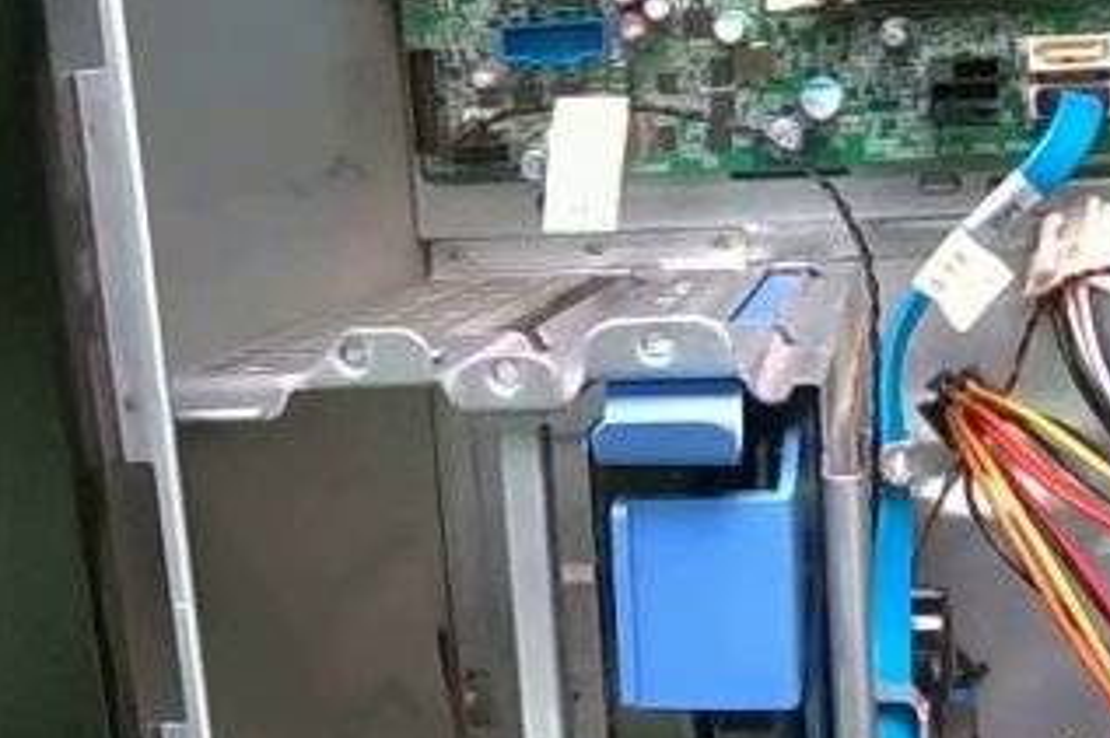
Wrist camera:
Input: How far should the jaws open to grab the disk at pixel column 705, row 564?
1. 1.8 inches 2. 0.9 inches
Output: 2
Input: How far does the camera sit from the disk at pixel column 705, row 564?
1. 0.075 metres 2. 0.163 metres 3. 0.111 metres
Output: 2
